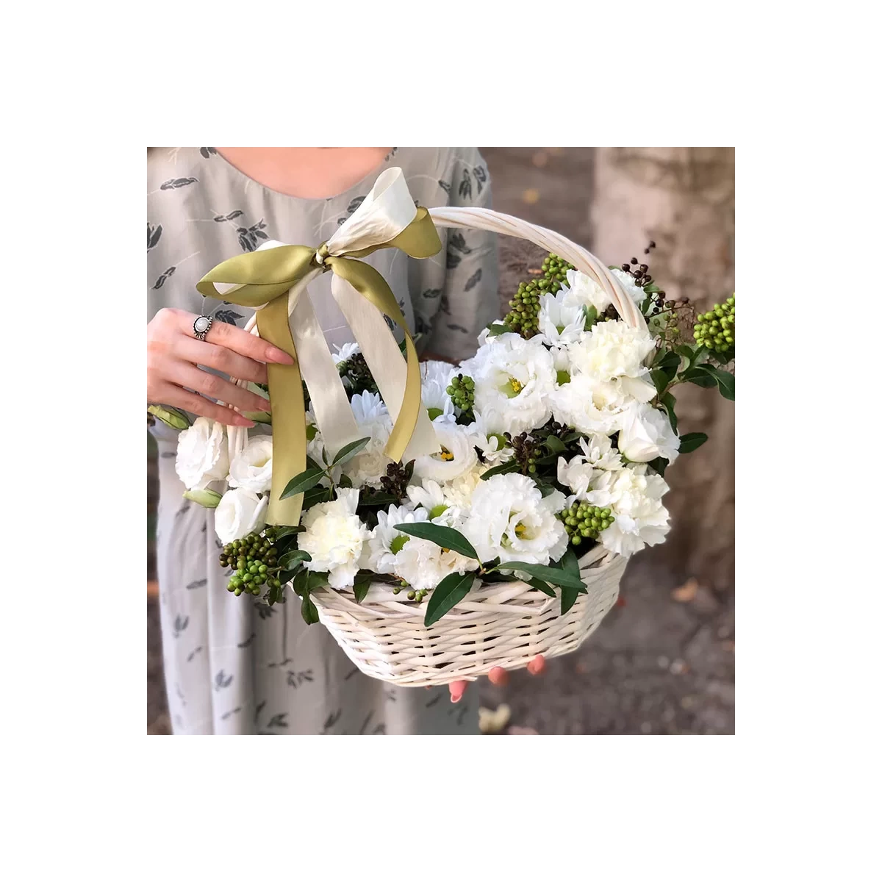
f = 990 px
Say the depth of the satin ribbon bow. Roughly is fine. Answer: Roughly 0.78 m.
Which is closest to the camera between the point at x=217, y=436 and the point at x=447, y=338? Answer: The point at x=217, y=436.
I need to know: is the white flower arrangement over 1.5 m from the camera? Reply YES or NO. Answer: NO.
